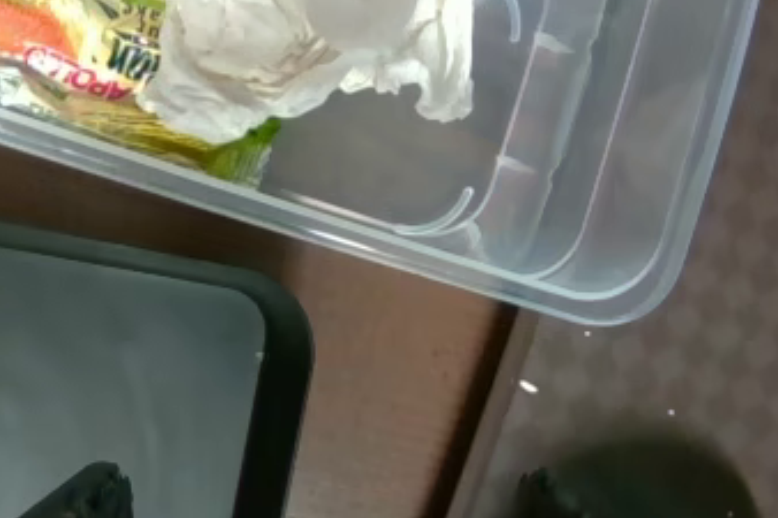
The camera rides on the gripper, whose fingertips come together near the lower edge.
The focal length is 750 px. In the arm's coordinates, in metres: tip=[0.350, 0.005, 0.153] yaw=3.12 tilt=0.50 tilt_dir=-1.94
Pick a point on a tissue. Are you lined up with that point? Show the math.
Tissue: at (309, 17)
Spot straight below the gripper: (232, 345)
Offset right in the picture: about 0.014 m
Offset up in the picture: about 0.092 m
Picture right, in the arm's axes = (cos(yaw), sin(yaw)) = (cos(3.12), sin(3.12)) = (-1.000, 0.022)
Picture up, in the arm's axes = (-sin(yaw), cos(yaw)) = (-0.022, -1.000)
Move = offset right * picture right + offset up * picture up = 0.014 * (-1.000, 0.022) + 0.092 * (-0.022, -1.000) = (-0.016, -0.092) m
New position = tip + move = (0.350, 0.005) + (-0.016, -0.092) = (0.334, -0.087) m
Length of the move = sqrt((-0.016)^2 + (-0.092)^2) = 0.093 m
Lined up (within 0.02 m)? 0.093 >= 0.02, so no
